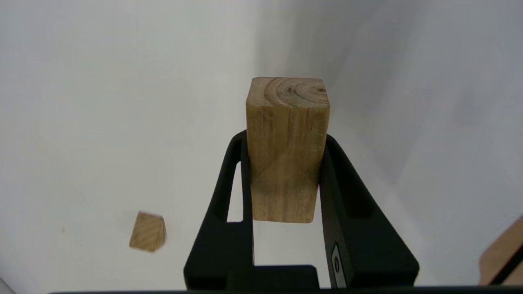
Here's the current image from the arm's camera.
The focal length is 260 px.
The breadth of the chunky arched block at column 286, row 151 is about 2.9 centimetres.
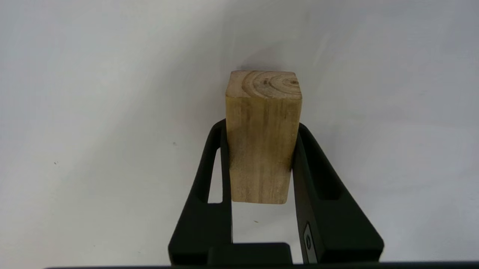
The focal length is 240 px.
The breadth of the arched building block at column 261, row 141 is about 2.9 centimetres.
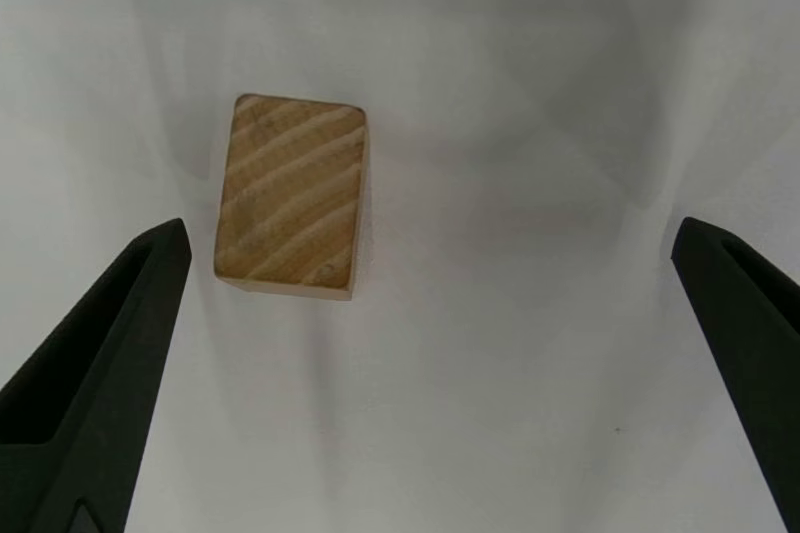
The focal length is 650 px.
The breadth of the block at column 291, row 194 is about 2.6 centimetres.
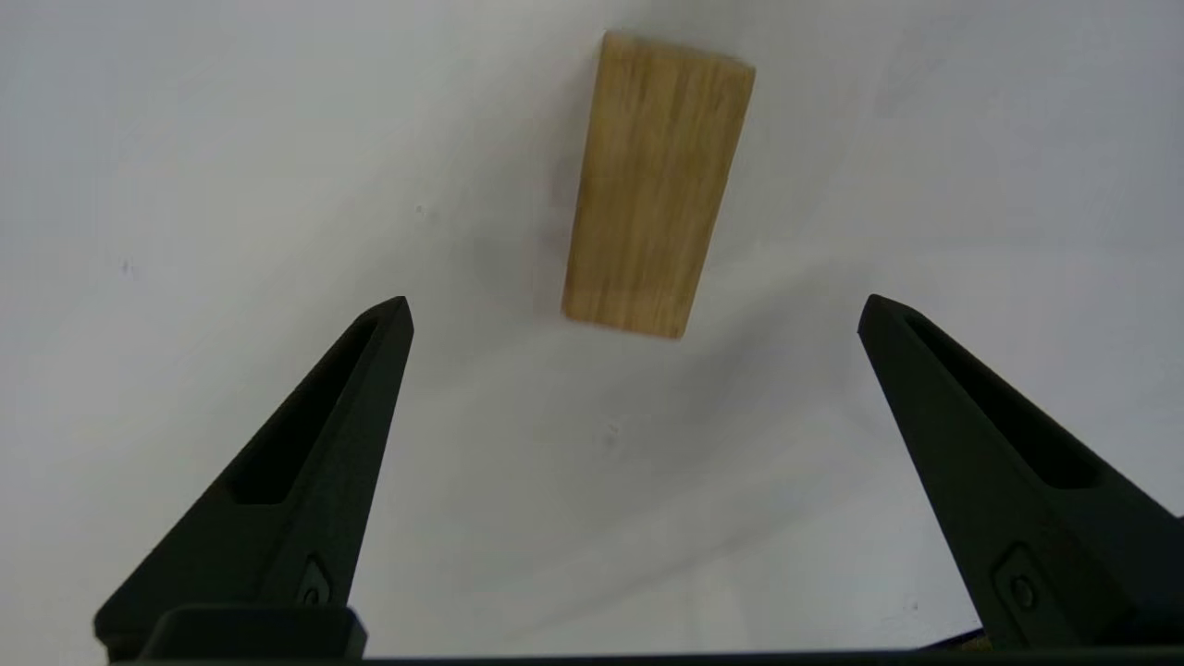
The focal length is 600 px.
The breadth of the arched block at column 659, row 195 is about 2.9 centimetres.
